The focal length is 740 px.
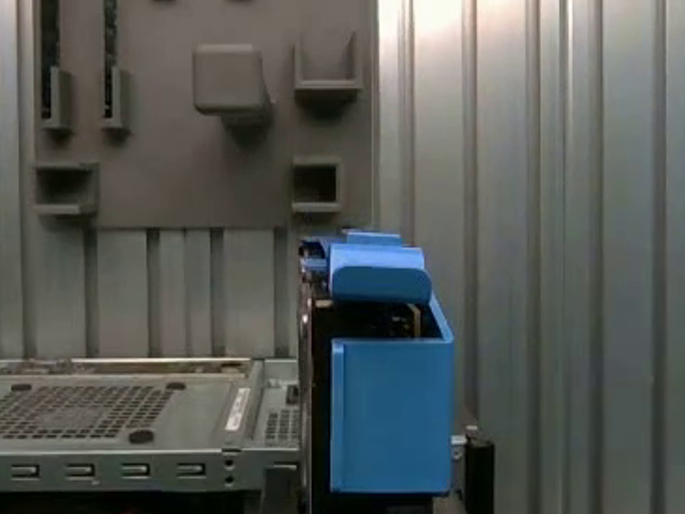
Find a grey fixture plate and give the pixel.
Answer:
[199,40]

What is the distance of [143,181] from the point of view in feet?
1.478

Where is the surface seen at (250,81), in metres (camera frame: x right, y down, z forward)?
(-0.039, -0.075, 0.313)

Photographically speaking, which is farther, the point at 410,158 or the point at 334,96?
the point at 410,158

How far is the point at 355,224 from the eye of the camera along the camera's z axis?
0.461m

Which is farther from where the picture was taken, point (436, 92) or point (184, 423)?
point (436, 92)

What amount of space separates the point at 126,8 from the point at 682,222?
37.1 centimetres

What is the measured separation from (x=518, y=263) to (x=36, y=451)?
11.88 inches

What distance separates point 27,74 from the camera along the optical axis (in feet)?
1.471

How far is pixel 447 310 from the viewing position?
472 mm

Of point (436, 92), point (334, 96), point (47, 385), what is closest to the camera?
point (47, 385)

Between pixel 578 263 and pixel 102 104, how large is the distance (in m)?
0.308

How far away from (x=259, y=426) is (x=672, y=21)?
0.358 metres

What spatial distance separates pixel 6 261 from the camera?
457 mm

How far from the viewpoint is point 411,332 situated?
12.2cm

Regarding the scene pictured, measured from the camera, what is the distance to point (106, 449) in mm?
297

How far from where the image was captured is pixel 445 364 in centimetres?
11.6

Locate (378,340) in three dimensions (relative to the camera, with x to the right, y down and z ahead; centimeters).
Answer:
(0.5, 1.3, 11.6)
